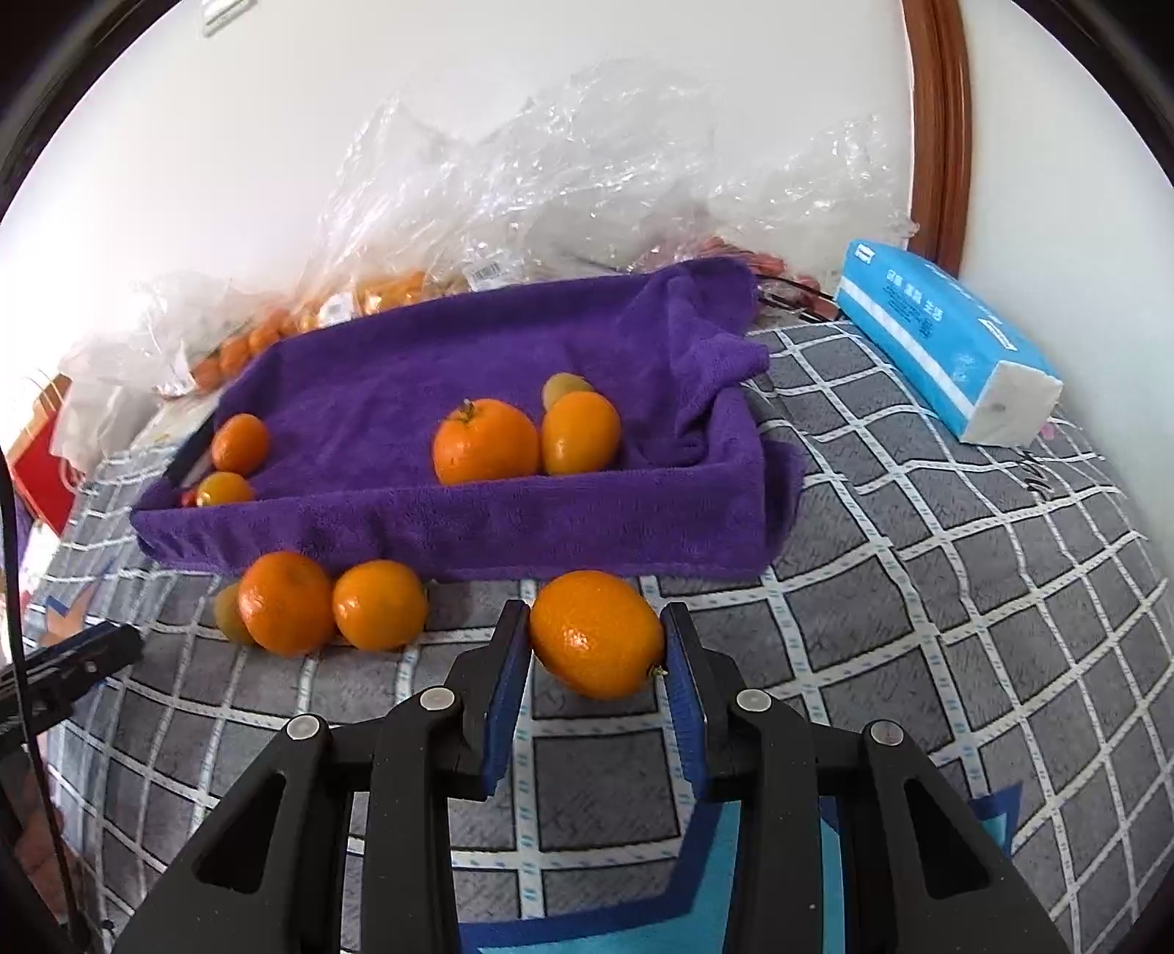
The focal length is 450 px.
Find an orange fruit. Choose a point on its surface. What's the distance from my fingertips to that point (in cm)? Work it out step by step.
Where the fingertips would meet: pixel (599, 624), depth ~ 12.9 cm
Orange fruit: pixel (596, 635), depth ~ 10.0 cm
Ahead = object depth - fingertip depth = 10.0 - 12.9 = -2.9 cm
Right of the fingertips ~ -0.1 cm
Down from the fingertips ~ -0.6 cm
Distance = sqrt(ahead**2 + right**2 + down**2) = sqrt((-2.9)**2 + (-0.1)**2 + (-0.6)**2) = 3.0 cm
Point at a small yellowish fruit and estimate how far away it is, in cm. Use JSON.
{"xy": [230, 613], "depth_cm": 13.1}
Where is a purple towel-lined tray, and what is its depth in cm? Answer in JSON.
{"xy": [470, 514], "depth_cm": 14.3}
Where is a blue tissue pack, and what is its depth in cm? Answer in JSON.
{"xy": [947, 353], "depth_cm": 17.4}
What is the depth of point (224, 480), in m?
0.172
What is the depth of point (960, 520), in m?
0.140
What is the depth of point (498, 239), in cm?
30.2
